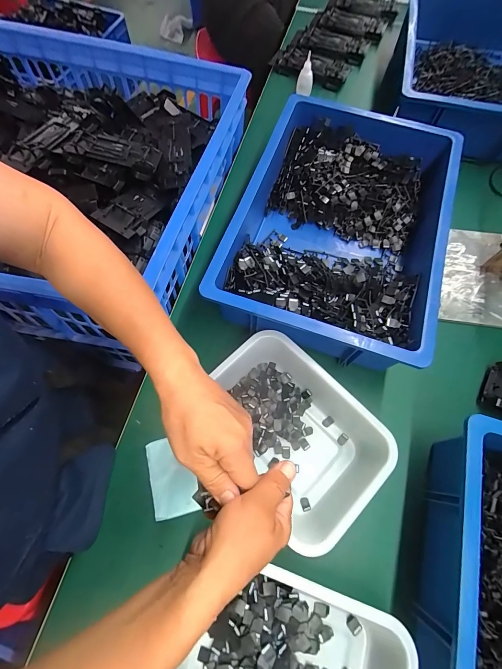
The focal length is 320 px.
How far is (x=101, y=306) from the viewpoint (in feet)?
0.919

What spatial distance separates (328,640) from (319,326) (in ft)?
1.236

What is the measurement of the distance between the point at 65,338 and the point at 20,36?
705 millimetres

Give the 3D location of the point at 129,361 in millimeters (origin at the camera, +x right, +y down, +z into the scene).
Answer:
(-256, 56, 666)

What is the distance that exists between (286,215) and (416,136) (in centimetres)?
26.8

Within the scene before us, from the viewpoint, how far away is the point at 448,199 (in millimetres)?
493

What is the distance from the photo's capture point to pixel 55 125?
2.057ft

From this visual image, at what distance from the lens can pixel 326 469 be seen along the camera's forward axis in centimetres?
45.0

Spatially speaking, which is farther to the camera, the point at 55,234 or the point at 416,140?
the point at 416,140

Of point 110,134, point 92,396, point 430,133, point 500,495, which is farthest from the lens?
point 110,134

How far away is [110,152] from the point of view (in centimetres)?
60.3

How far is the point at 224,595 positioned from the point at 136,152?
0.693 meters

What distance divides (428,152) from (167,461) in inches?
27.27

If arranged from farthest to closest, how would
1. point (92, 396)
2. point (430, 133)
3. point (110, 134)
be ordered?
point (110, 134), point (430, 133), point (92, 396)

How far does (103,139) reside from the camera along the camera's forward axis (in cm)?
61.7

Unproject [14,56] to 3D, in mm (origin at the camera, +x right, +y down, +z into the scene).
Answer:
(-545, -639, 726)

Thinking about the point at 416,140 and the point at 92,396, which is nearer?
the point at 92,396

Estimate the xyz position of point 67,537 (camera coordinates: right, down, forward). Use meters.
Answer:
(-0.199, 0.221, 0.343)

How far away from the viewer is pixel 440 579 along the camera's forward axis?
1.145 ft

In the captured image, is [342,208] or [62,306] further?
[342,208]

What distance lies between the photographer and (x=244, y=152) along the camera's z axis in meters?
0.703

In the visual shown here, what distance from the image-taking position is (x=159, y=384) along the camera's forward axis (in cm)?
27.2

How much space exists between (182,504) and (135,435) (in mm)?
118
